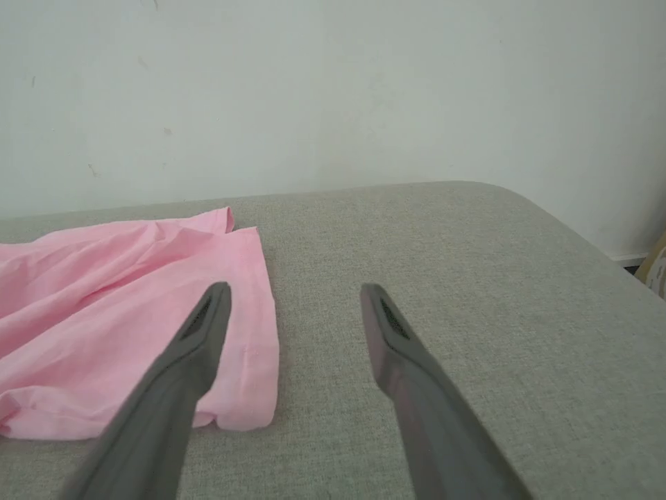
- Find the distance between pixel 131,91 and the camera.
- approx. 17.1 in
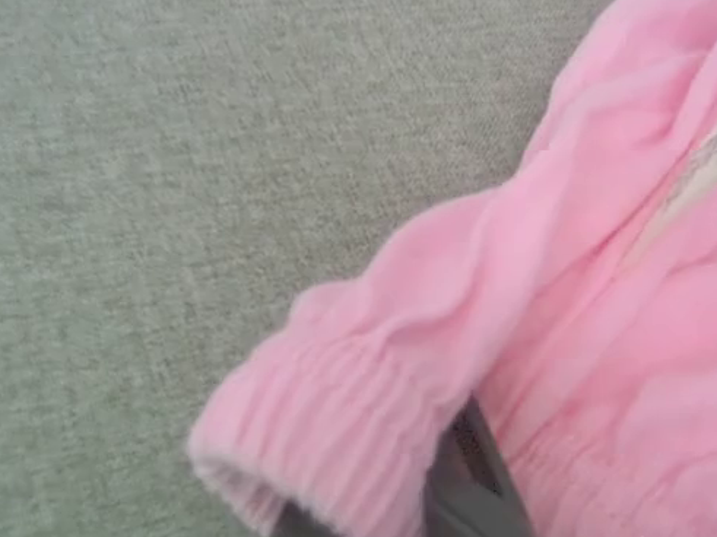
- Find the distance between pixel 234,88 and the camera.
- approx. 5.8 in
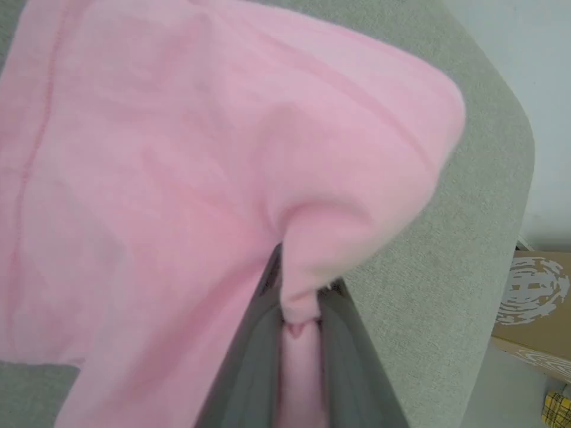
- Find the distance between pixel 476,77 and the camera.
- approx. 12.5 in
